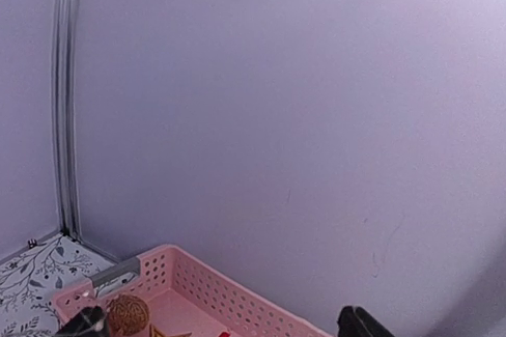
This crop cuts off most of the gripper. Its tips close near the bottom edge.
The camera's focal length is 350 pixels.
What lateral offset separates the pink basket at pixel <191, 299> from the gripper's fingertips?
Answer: 4.8 centimetres left
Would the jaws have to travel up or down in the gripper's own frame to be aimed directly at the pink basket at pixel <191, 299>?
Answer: down
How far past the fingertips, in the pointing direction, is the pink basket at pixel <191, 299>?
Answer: 29.5 centimetres
